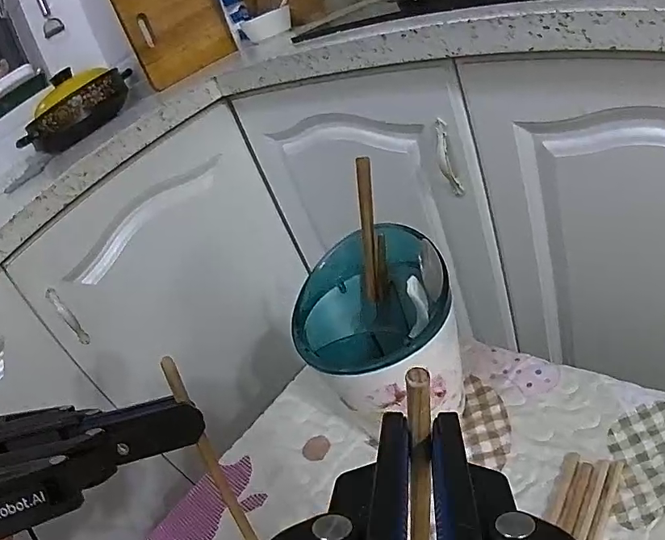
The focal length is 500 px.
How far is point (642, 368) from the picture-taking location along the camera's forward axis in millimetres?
605

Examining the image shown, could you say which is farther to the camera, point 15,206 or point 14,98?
point 14,98

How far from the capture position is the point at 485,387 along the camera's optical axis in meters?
0.40

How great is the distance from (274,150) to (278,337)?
1.254 feet

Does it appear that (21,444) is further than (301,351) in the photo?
No

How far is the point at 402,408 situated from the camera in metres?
0.34

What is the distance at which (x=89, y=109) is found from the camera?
0.94 meters

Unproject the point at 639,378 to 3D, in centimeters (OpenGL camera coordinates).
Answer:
(45.0, -15.9, -62.1)

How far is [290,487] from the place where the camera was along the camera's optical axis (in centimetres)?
39.4

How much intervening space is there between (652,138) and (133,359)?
2.648 ft

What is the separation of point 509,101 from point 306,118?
0.34 m

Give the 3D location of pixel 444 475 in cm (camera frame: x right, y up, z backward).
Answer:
(2.1, -3.9, -8.8)

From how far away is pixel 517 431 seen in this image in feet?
1.16

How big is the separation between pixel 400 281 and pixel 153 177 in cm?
53.2

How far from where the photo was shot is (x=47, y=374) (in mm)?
677

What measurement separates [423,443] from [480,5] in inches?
21.48

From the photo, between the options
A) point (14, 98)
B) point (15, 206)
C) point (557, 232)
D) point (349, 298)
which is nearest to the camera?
point (349, 298)

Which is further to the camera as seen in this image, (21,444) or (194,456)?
(194,456)

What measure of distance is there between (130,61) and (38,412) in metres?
1.12

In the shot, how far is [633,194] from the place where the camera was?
466mm

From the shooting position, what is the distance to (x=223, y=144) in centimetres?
84.7

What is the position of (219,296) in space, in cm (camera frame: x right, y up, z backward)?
(-20.9, -4.7, -89.8)

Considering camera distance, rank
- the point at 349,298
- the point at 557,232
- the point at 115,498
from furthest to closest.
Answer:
1. the point at 115,498
2. the point at 557,232
3. the point at 349,298
